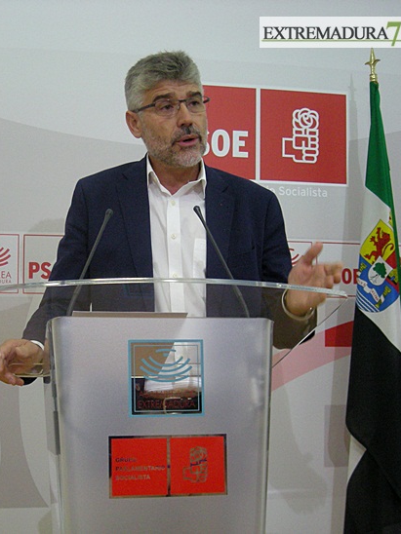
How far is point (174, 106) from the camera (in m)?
1.94
